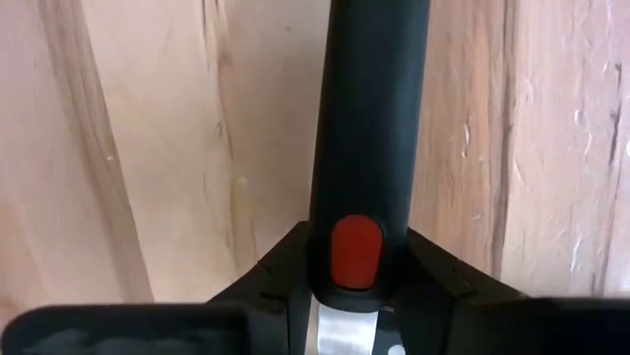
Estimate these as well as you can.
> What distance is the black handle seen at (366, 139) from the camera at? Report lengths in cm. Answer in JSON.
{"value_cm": 7.3}
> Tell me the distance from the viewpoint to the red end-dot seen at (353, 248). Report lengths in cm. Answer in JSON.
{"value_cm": 7.5}
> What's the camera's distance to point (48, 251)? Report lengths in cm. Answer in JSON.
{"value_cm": 12.8}
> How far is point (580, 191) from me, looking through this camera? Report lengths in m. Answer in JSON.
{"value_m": 0.114}
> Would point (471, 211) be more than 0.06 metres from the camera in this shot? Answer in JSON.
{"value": true}
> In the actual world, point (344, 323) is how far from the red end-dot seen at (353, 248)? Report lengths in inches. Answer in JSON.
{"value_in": 0.9}
